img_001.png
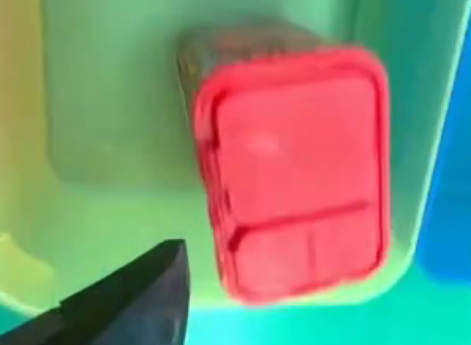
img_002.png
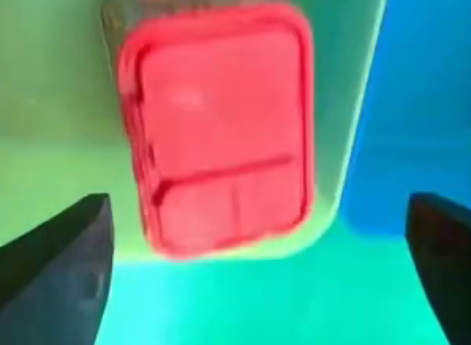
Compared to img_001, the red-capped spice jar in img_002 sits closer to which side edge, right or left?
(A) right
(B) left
(B)
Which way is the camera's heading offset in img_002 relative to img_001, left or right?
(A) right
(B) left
(A)
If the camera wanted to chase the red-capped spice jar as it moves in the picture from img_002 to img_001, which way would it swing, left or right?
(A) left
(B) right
(B)
